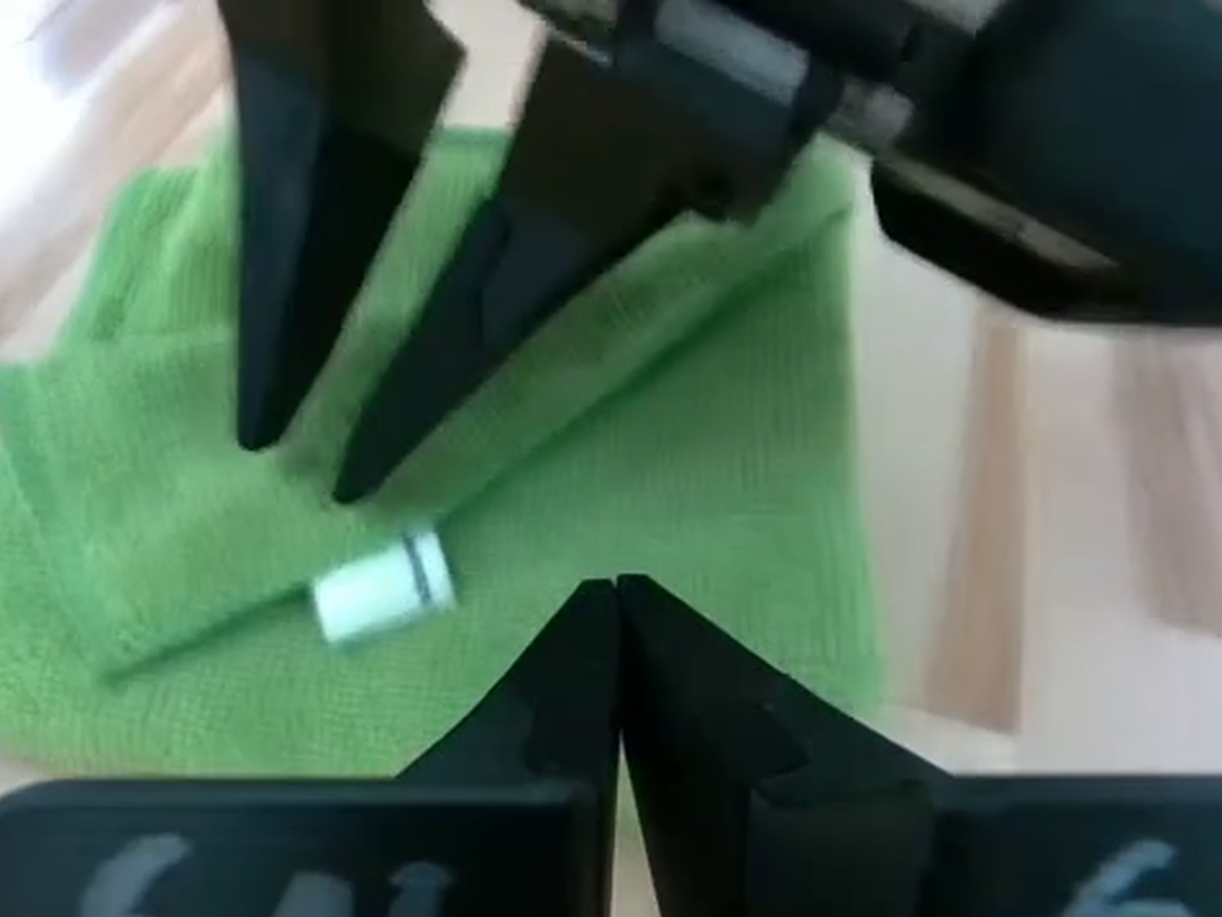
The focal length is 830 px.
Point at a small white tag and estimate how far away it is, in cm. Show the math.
Pixel: (382, 590)
Edge pixels: (317, 616), (448, 564)
Size in the image = sqrt((448 - 317)^2 + (616 - 564)^2) = 141 px
Actual size ≈ 2.3 cm
Distance = focal length * actual size / size in the image = 830 * 2.3 / 141 = 13.5 cm
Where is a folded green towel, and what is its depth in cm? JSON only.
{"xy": [654, 487], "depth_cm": 15.1}
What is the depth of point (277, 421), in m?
0.14
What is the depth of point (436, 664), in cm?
13.7
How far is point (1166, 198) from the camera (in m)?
0.08
